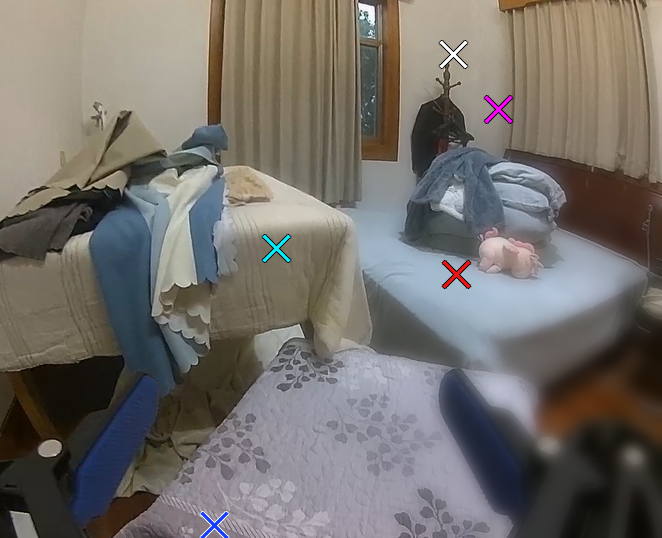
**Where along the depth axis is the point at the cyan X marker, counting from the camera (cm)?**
Approx. 75 cm

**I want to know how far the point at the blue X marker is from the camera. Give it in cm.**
Approx. 37 cm

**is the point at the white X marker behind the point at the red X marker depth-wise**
Yes

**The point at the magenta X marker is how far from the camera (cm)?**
Approx. 287 cm

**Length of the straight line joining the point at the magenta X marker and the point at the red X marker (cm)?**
Approx. 240 cm

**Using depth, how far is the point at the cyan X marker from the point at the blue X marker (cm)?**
Approx. 55 cm

